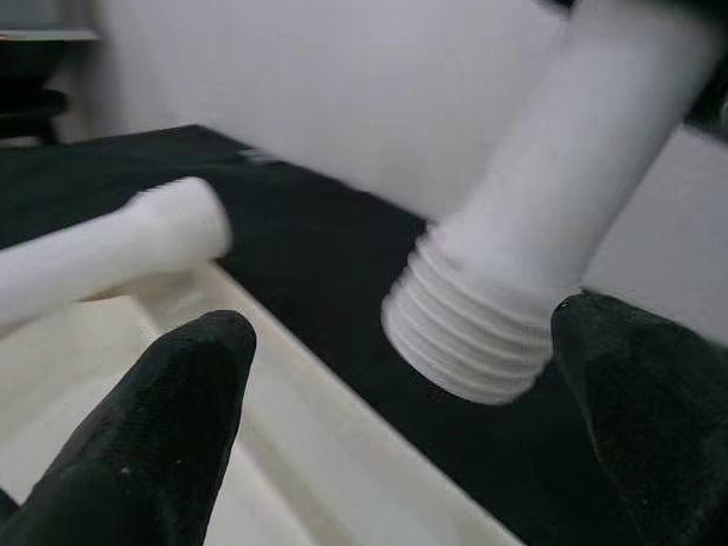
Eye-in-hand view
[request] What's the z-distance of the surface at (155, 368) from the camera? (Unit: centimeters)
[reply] 7.2 centimeters
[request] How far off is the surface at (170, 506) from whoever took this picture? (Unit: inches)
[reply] 2.5 inches
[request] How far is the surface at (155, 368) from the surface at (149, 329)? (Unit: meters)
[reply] 0.247 meters
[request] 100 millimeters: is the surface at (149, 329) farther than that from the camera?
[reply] yes
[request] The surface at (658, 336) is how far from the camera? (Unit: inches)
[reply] 2.9 inches
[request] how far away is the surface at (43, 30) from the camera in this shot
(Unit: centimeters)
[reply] 81.9 centimeters
